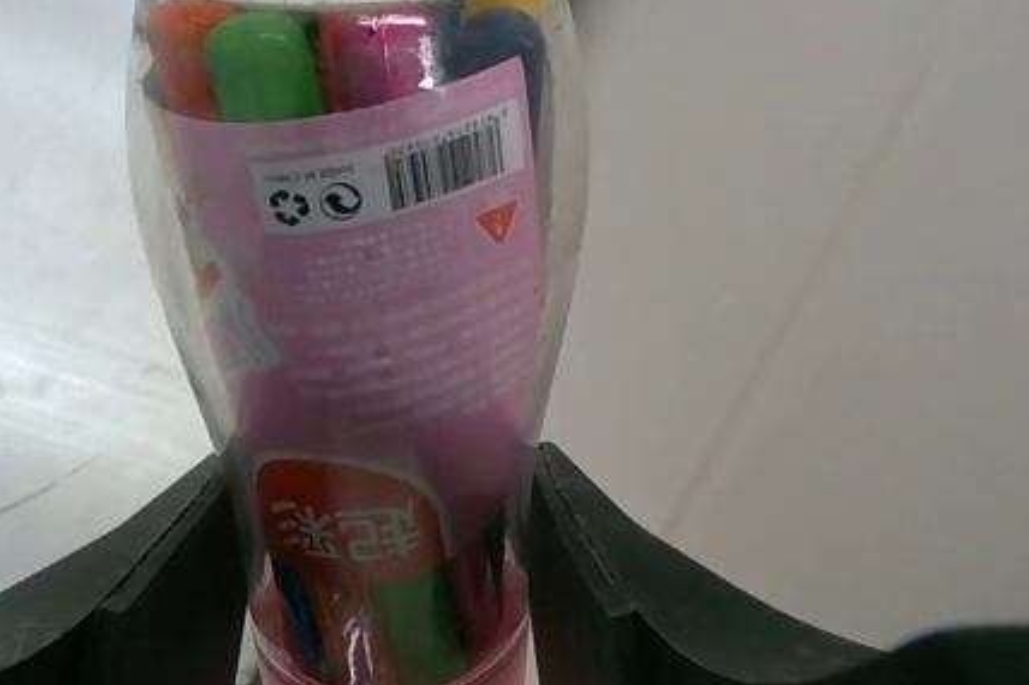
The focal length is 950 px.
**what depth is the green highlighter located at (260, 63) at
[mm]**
It's about 91 millimeters away.

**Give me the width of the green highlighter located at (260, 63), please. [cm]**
roughly 1.0 centimeters

